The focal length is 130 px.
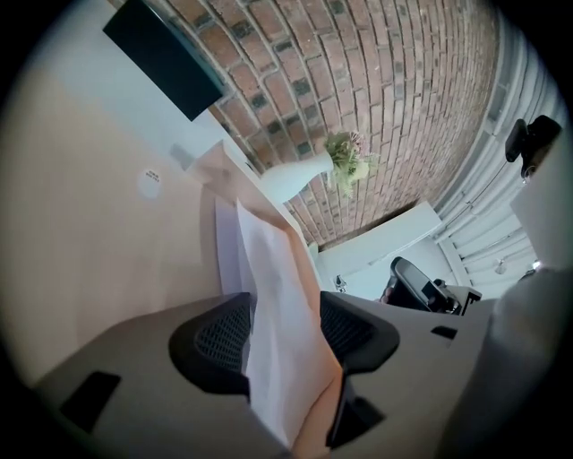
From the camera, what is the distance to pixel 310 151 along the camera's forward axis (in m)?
0.444

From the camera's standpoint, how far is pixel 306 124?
1.169ft

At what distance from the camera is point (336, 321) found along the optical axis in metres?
0.069

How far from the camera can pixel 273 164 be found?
17.78 inches

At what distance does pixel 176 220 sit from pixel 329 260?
123.5 centimetres

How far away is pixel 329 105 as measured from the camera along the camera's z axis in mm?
315

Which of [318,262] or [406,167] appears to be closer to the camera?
[406,167]

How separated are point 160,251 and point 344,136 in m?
0.395

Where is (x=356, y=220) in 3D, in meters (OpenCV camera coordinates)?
(0.589, -0.053, 1.053)

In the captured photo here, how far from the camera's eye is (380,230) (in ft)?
3.593

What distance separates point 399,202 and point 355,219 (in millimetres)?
483

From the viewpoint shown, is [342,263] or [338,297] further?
[342,263]

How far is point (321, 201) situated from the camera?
2.317 feet

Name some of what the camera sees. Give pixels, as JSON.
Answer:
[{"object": "sheet", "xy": [278, 304]}, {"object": "envelope", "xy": [317, 296]}]

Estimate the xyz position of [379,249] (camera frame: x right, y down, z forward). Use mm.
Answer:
(808, 194, 1035)

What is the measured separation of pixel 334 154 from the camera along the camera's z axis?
1.055 ft

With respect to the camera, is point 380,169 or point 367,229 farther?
point 367,229

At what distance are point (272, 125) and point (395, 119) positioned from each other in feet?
1.629
